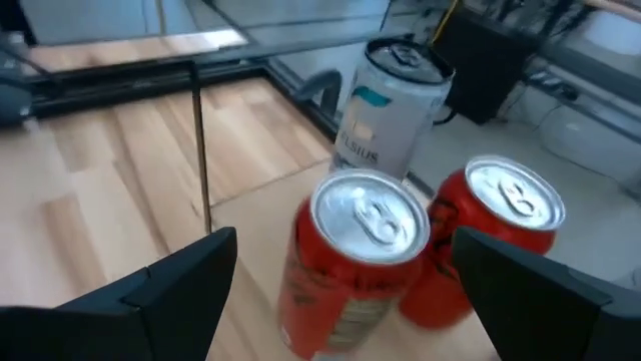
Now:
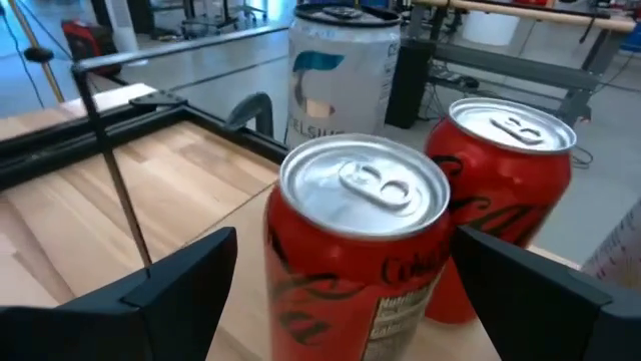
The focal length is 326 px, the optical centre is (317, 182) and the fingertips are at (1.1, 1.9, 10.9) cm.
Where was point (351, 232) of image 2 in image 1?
[343, 250]
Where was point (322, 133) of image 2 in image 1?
[360, 151]
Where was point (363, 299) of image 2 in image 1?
[339, 293]
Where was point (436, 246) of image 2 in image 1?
[398, 277]
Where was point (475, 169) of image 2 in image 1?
[466, 221]
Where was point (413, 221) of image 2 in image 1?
[389, 257]
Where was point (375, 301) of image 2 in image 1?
[346, 297]
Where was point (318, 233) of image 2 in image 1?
[322, 242]
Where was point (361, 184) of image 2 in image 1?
[366, 216]
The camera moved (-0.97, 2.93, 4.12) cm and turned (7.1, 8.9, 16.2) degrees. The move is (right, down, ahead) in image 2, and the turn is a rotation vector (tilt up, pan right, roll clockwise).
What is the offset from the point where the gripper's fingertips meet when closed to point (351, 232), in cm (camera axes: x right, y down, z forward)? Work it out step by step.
Same point in image 1: (343, 250)
Lens distortion: small
Without the rotation = (343, 250) rotated by (-7.1, -8.9, -16.2) degrees = (317, 289)
Disparity in y = 289 - 232 = 57 px
Pixels from centre = 289 - 182 = 107 px
Depth = (focal length · move down - pixels from centre · move ahead) / disparity = (326 · 2.93 - 107 · 4.12) / 57 = (955.18 - 440.84) / 57 = 514.34 / 57 = 9.0 cm
Right of the camera = (x - centre x) · depth / focal length = (351 - 317) · 9.0 / 326 = 0.9 cm
Down from the camera = (y - centre y) · depth / focal length = (232 - 182) · 9.0 / 326 = 1.4 cm
Offset = (right, down, depth) - fingertips = (0.9, 1.4, 9.0) - (1.1, 1.9, 10.9) = (-0.2, -0.5, -1.9) cm
Is that point where the fingertips would close? maybe
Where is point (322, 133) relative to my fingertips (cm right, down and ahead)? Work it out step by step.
Same point in image 1: (360, 151)
Lens distortion: small
Without the rotation = (360, 151) rotated by (-7.1, -8.9, -16.2) degrees = (305, 188)
Disparity in y = 188 - 133 = 55 px
Pixels from centre = 188 - 182 = 6 px
Depth = (focal length · move down - pixels from centre · move ahead) / disparity = (326 · 2.93 - 6 · 4.12) / 55 = (955.18 - 24.72) / 55 = 930.46 / 55 = 16.9 cm
Right of the camera = (x - centre x) · depth / focal length = (322 - 317) · 16.9 / 326 = 0.3 cm
Down from the camera = (y - centre y) · depth / focal length = (133 - 182) · 16.9 / 326 = -2.5 cm
Offset = (right, down, depth) - fingertips = (0.3, -2.5, 16.9) - (1.1, 1.9, 10.9) = (-0.8, -4.4, 6.0) cm
Is that point where the fingertips would close? no
